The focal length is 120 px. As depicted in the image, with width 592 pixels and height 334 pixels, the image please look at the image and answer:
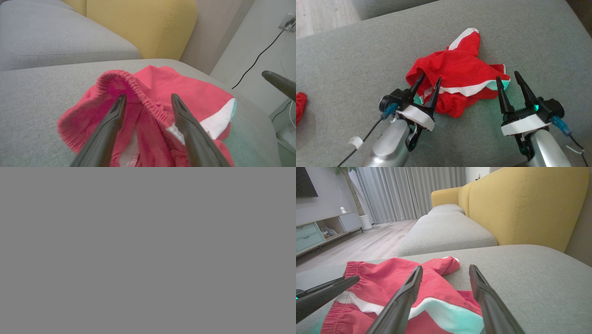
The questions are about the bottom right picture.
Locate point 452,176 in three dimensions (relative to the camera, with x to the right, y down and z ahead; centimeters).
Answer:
(23.0, -195.9, 320.5)

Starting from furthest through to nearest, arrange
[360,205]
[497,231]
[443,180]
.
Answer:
[443,180], [360,205], [497,231]

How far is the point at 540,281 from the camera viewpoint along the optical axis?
0.234 meters

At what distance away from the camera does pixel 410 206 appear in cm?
349.8

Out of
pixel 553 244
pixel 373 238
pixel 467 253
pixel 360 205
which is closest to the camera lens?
pixel 467 253

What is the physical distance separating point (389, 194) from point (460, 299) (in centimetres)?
396.3

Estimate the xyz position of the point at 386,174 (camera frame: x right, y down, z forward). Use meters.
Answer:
(-1.551, -2.044, 3.184)

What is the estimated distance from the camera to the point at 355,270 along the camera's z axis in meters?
0.196

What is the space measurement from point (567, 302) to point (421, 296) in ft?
0.814

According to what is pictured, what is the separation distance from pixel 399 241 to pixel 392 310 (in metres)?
1.905

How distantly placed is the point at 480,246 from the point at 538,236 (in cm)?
25.3

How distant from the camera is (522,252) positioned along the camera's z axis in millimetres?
365

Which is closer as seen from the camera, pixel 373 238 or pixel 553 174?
pixel 553 174

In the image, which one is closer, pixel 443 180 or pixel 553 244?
pixel 553 244

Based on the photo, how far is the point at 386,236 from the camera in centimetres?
221.6

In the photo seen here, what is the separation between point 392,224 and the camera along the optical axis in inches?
126.85

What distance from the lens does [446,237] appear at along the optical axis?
641 mm

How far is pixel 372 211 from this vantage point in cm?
354.6

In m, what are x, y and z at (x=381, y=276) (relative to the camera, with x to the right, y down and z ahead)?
(-0.112, 0.046, 0.204)

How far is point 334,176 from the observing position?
2501 millimetres

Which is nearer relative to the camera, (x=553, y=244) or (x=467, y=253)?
(x=467, y=253)

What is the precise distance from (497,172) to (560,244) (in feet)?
1.692

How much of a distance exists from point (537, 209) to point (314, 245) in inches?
103.57
